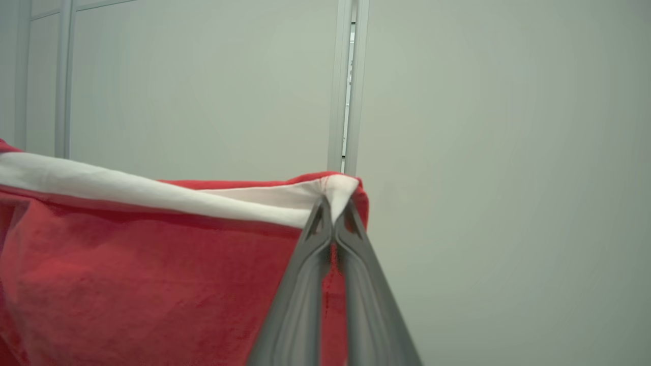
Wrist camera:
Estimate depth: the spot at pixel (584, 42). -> 54.1 centimetres
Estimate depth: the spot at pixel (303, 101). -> 68.1 centimetres
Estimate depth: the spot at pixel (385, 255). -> 65.0 centimetres
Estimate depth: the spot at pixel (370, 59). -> 64.9 centimetres
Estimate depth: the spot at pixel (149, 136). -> 78.6 centimetres
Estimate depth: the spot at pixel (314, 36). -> 67.1 centimetres
